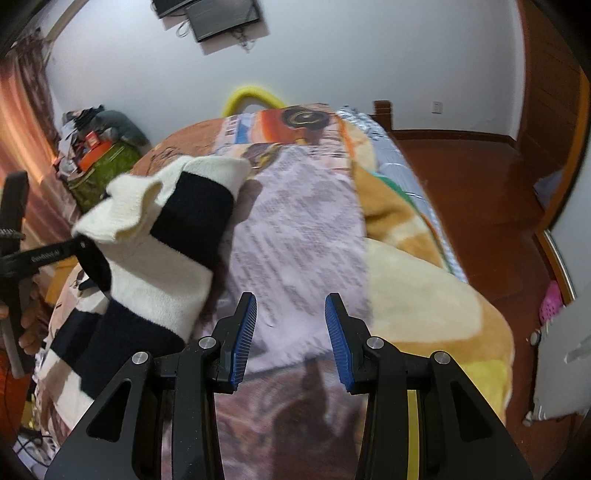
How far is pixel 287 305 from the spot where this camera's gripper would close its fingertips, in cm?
9.3

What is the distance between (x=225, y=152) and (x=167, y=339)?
0.391m

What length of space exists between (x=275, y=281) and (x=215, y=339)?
0.502 feet

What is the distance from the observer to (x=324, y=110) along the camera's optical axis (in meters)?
0.564

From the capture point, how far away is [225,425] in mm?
142

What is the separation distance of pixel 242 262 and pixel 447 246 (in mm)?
368

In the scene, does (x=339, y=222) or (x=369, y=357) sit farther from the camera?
(x=339, y=222)

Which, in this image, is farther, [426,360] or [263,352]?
[263,352]

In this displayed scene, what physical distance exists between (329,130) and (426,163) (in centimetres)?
101.3

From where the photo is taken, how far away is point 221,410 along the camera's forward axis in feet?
0.495

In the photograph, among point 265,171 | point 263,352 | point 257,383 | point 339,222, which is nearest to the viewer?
point 257,383

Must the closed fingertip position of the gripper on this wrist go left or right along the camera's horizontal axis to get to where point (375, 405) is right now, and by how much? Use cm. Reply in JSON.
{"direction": "right", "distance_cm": 2.4}

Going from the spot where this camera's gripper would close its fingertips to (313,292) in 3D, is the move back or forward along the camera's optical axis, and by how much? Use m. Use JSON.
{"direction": "forward", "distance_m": 0.081}

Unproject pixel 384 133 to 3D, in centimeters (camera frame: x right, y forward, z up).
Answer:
(31.1, 63.4, 36.6)

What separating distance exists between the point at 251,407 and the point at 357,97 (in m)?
1.537

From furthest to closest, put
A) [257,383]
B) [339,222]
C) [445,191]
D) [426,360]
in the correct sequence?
[445,191], [339,222], [257,383], [426,360]

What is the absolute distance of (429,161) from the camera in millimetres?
1157

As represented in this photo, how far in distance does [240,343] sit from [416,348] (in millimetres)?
155

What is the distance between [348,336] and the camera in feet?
0.273

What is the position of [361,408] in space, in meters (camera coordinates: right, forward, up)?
(0.060, 0.145, -0.133)

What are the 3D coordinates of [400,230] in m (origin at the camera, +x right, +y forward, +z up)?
(0.126, 0.235, 0.017)

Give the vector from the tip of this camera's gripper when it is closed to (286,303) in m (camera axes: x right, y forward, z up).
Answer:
(-0.003, 0.091, -0.021)

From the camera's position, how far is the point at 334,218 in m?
0.233

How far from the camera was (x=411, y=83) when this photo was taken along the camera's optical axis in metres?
1.024

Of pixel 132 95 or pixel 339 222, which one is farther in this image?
pixel 132 95

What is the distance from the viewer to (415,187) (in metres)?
0.367

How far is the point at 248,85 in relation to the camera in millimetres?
1134
